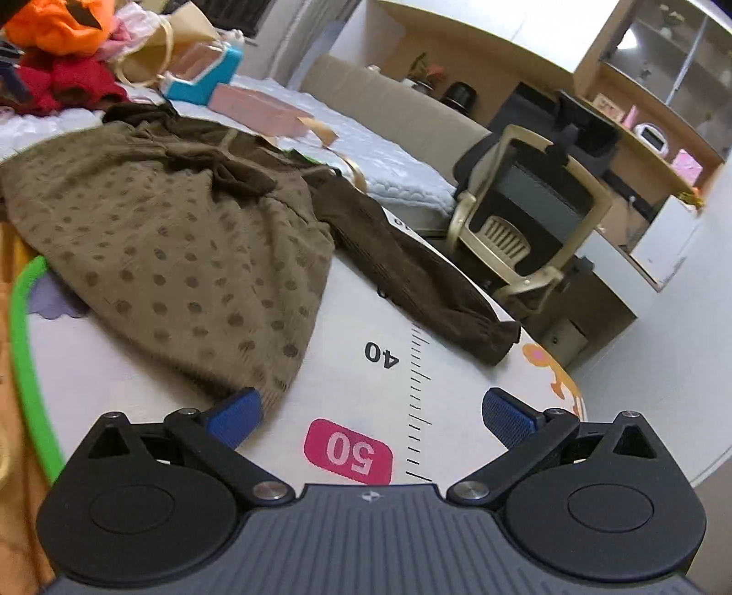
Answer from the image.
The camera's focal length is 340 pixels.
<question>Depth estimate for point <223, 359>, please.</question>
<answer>about 7.3 inches</answer>
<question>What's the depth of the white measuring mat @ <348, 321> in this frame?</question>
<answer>about 11.4 inches</answer>
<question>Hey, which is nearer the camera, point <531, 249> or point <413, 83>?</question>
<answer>point <531, 249></answer>
